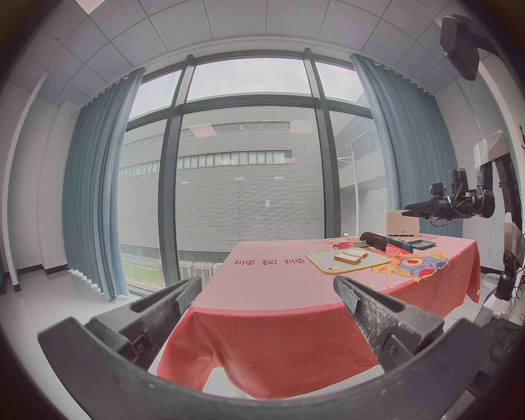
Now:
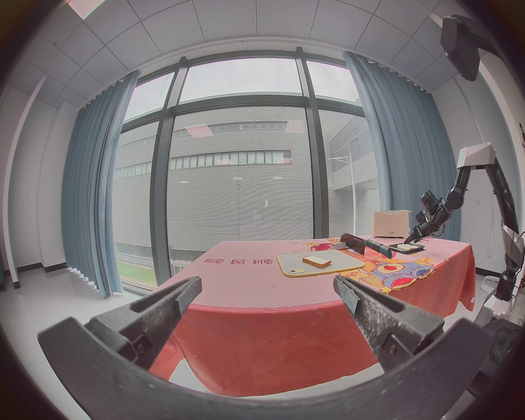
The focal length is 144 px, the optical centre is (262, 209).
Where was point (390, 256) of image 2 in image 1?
[411, 251]
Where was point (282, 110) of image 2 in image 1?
[292, 110]
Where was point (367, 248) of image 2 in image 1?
[388, 245]
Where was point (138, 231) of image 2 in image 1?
[144, 233]
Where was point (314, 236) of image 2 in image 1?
[326, 236]
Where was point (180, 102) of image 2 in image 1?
[188, 100]
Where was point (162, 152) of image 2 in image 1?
[171, 150]
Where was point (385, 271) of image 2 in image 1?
[409, 264]
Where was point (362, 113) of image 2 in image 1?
[369, 114]
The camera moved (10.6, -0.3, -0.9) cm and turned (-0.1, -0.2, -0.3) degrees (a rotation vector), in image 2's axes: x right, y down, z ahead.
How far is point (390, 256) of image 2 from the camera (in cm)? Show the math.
In image 1: (411, 251)
Lens distortion: too large to triangulate
Estimated depth: about 32.8 cm
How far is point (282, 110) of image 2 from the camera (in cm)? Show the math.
In image 1: (292, 110)
Lens distortion: too large to triangulate
Estimated depth: about 118.9 cm
